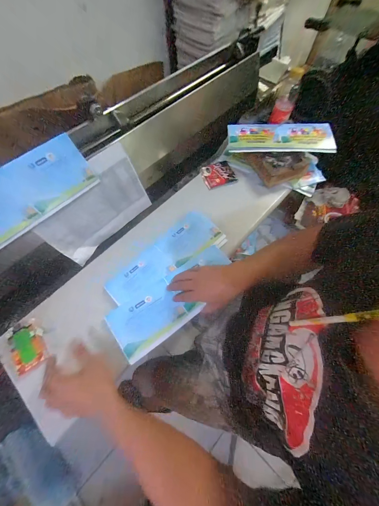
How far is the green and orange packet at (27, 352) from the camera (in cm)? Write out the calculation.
Edge pixels: (19, 324), (31, 371)
Real size: about 9.8 cm
Apparent size = sqrt((31 - 19)^2 + (371 - 324)^2) = 49 px
Focal length: about 200 px
Distance = focal length * real size / apparent size = 200 * 9.8 / 49 = 40.0 cm
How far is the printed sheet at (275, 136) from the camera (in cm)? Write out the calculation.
Edge pixels: (227, 138), (334, 138)
Real size: about 32.0 cm
Apparent size = 334 - 227 = 107 px
Distance = focal length * real size / apparent size = 200 * 32.0 / 107 = 59.8 cm
